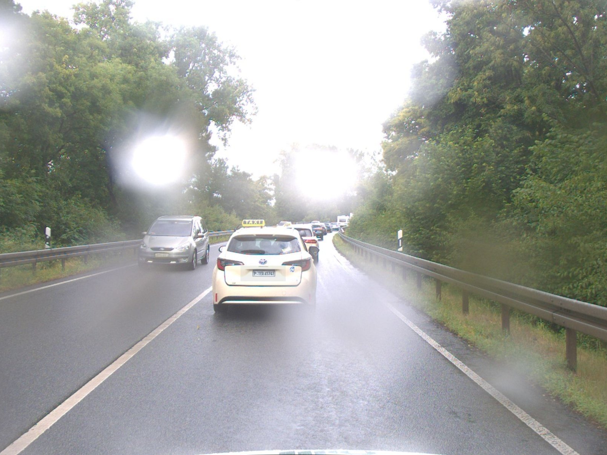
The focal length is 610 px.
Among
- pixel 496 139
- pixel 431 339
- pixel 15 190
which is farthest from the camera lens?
pixel 15 190

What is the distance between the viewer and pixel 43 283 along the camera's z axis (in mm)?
15169

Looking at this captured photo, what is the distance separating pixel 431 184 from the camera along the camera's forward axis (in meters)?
18.2

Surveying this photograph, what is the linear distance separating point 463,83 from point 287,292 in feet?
43.3

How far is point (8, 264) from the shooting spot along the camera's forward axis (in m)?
14.4

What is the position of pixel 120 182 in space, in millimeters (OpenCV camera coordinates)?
(-12616, -2960, 42157)

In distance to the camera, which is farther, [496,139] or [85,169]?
[85,169]

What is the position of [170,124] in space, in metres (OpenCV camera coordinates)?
(-8.19, -6.09, 37.71)

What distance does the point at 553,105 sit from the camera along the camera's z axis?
721 inches

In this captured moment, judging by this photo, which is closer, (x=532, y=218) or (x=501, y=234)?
(x=532, y=218)

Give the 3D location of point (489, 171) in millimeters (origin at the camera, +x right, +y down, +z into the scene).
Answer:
(5217, -1506, 17238)

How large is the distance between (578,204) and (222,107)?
60.4m

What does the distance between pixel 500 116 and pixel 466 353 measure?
1472 centimetres

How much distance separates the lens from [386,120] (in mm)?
27275

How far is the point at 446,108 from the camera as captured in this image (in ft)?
68.1

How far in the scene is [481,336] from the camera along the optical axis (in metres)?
7.92

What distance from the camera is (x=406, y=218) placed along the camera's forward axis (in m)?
21.4

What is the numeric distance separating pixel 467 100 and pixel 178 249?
10.5 metres

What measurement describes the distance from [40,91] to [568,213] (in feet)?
60.5

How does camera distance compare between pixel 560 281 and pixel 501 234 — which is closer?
pixel 560 281

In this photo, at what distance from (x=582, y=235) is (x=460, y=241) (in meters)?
4.25

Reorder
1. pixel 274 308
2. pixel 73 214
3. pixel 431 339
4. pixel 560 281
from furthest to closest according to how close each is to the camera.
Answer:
pixel 73 214, pixel 560 281, pixel 274 308, pixel 431 339

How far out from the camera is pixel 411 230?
19.5m
